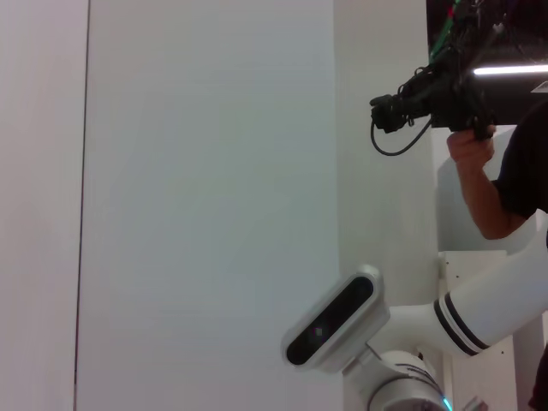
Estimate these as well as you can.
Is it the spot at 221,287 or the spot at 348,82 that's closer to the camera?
The spot at 221,287.

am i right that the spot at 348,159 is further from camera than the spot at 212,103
Yep.

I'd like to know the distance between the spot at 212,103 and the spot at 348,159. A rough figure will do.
1.0 m.

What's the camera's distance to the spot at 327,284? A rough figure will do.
0.8 m.

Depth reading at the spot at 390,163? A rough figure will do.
1.8 m.

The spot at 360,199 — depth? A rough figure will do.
1.8 m.

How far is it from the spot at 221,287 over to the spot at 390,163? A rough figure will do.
1.1 m.

